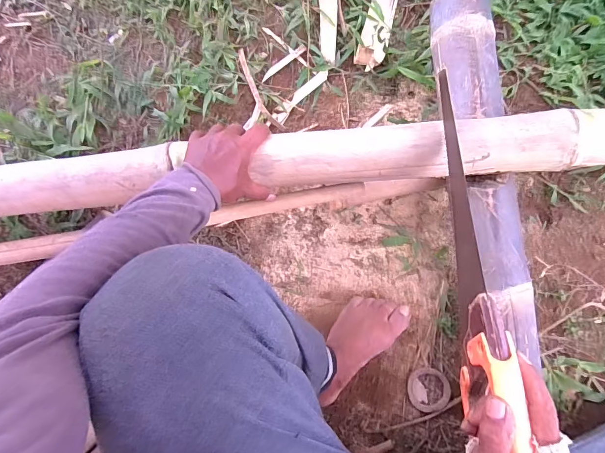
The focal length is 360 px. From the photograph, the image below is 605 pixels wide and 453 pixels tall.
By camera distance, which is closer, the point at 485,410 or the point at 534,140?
the point at 485,410

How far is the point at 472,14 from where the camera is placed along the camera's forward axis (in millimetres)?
556

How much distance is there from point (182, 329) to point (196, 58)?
65.1 centimetres

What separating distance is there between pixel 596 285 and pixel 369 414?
18.23 inches

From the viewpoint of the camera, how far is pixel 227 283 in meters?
0.284

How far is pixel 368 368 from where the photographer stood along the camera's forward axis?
619 mm

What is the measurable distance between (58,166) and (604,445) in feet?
2.819

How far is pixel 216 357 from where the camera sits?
256 mm

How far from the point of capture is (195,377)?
0.247 m

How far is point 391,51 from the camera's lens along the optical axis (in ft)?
2.341

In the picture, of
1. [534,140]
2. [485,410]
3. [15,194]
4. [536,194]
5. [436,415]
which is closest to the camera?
[485,410]

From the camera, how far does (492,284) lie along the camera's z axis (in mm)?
507

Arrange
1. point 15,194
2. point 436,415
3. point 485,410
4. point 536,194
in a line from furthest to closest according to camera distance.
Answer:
point 536,194
point 436,415
point 15,194
point 485,410

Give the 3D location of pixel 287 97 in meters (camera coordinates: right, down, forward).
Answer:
(-0.030, -0.259, 0.710)

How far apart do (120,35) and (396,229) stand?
0.691m

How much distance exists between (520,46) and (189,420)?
0.864 metres

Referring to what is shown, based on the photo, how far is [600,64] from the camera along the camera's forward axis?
0.689 meters

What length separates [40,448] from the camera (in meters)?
0.191

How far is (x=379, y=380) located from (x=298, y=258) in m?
0.252

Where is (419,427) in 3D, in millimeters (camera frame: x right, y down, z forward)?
(192, 331, 586)

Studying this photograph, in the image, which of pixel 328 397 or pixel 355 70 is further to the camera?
pixel 355 70

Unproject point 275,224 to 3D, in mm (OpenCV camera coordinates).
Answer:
(-50, -5, 672)
